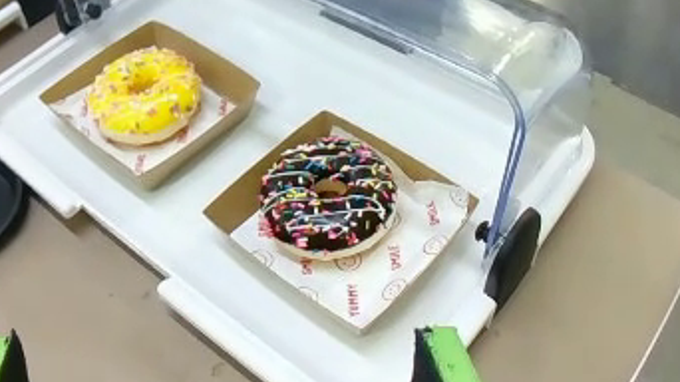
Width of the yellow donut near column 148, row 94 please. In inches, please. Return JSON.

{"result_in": 3.4}

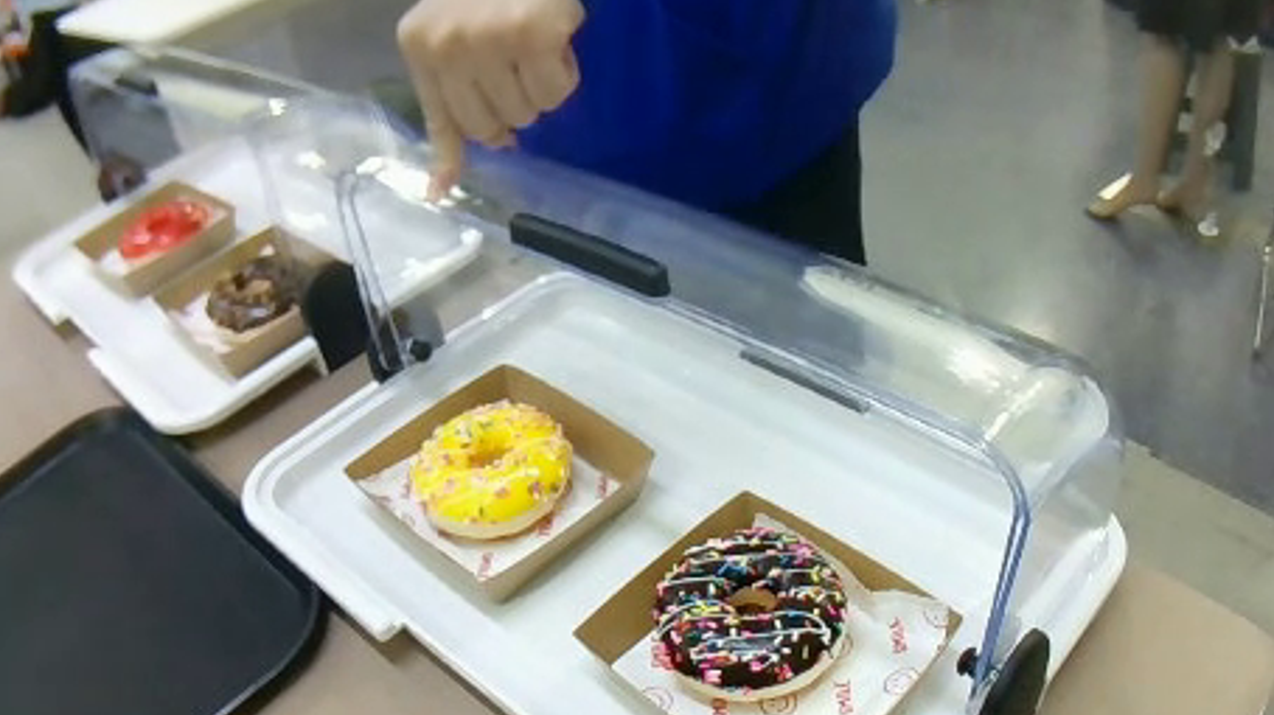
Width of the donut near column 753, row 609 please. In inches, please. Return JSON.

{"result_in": 3.7}

